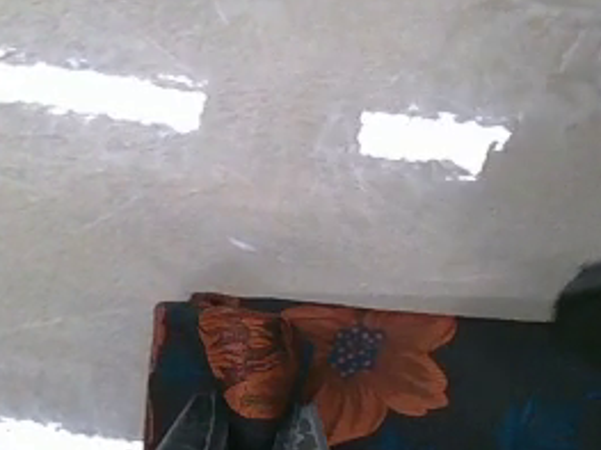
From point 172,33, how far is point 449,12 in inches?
2.34

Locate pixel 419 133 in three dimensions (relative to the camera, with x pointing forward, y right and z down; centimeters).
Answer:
(19.4, 2.6, -1.9)

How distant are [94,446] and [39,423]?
1.3cm

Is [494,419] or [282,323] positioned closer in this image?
[282,323]

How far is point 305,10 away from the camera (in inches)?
7.64

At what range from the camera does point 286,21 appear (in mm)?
194

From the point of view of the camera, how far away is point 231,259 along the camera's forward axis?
194mm

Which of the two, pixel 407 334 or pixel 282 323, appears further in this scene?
pixel 407 334

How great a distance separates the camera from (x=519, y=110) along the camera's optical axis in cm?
19.4

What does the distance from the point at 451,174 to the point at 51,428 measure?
0.340 ft

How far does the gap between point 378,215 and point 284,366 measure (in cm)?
7.0

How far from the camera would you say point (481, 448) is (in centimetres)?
18.3

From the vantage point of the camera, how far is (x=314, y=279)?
19.4 centimetres

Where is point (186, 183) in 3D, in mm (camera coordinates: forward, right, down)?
(194, -25, -9)

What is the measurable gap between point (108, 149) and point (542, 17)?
0.098 m

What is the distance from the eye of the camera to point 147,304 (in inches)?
7.64

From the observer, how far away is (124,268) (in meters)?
0.194

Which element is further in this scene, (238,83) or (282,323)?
(238,83)

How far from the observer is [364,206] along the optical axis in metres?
0.194

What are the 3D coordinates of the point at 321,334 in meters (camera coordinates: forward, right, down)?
(0.187, 0.004, 0.023)

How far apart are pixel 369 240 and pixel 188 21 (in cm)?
6.1
